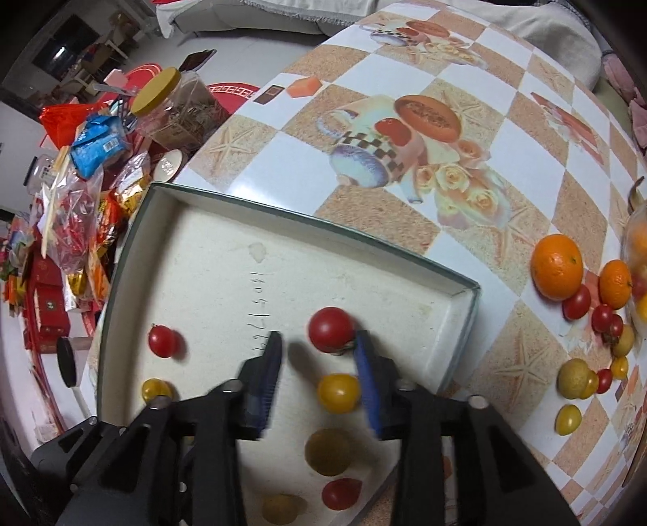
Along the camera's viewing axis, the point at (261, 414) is 6.9 cm out.
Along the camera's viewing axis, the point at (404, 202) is 13.7 cm out.
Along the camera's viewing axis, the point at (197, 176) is 17.4 cm out.
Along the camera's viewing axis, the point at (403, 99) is 14.5 cm out.
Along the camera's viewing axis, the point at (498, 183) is 12.4 cm out.
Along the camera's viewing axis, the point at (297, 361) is 13.3 cm out.
